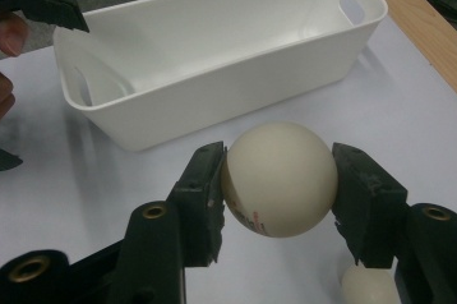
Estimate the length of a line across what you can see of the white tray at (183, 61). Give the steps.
True span ≈ 27.0 cm
Edge pixels: (64, 93), (386, 13)
Span in pixels = sqrt((386 - 64)^2 + (93 - 13)^2) = 332 px
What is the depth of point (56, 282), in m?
0.055
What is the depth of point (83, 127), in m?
0.294
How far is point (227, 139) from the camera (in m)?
0.293
